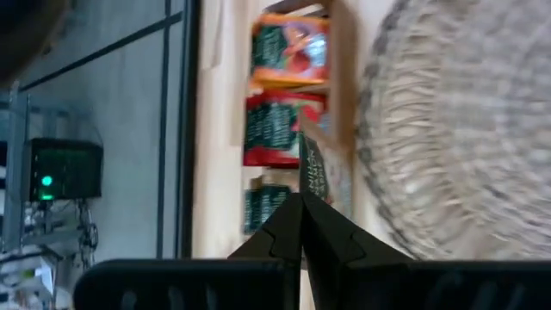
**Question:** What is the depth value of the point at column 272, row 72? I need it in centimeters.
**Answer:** 25

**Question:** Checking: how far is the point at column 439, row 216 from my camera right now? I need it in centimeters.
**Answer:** 22

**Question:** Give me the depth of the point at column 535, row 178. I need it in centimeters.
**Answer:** 19

